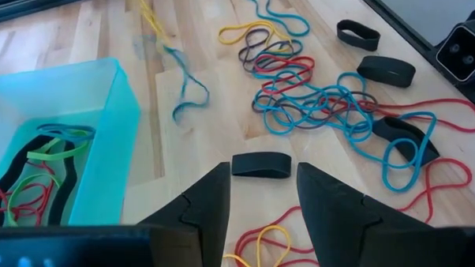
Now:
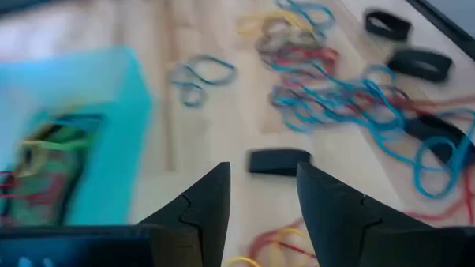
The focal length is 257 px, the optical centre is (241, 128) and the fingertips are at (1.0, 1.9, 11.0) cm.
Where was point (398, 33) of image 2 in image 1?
[369, 43]
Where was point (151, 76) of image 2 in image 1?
[137, 85]
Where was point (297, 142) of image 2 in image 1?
[277, 146]
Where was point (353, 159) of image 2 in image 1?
[329, 159]
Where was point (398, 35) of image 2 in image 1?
[369, 44]
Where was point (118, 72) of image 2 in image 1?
[105, 83]
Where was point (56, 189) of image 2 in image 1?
[48, 199]
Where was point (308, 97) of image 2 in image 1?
[286, 103]
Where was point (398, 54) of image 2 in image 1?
[366, 61]
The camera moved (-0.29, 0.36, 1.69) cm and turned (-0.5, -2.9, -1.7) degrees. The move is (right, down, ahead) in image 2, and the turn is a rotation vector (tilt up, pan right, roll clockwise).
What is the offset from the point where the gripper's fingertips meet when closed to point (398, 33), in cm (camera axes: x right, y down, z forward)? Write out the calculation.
In image 1: (369, 43)
Lens distortion: small, but the point shifts too little to triangulate reliably
Estimated depth ≈ 28.0 cm
Right of the camera ≈ 17.4 cm
Down from the camera ≈ -10.5 cm
From the fingertips = (right, down, depth) − fingertips = (17.4, -10.5, 28.0) − (1.0, 1.9, 11.0) = (16.4, -12.4, 17.0) cm
Between the fingers? no
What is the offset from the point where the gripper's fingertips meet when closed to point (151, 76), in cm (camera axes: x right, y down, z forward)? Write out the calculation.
In image 1: (137, 85)
Lens distortion: small
With the camera's turn undone = (137, 85) rotated by (0.5, 2.9, 1.7) degrees = (153, 81)
Shift in y = 81 − 76 = 5 px, too small to triangulate
Estimated depth ≈ 32.7 cm
Right of the camera = (x − centre x) × depth / focal length = (151 − 241) × 32.7 / 257 = -11.5 cm
Down from the camera = (y − centre y) × depth / focal length = (76 − 128) × 32.7 / 257 = -6.6 cm
From the fingertips = (right, down, depth) − fingertips = (-11.5, -6.6, 32.7) − (1.0, 1.9, 11.0) = (-12.5, -8.5, 21.7) cm
Between the fingers? no
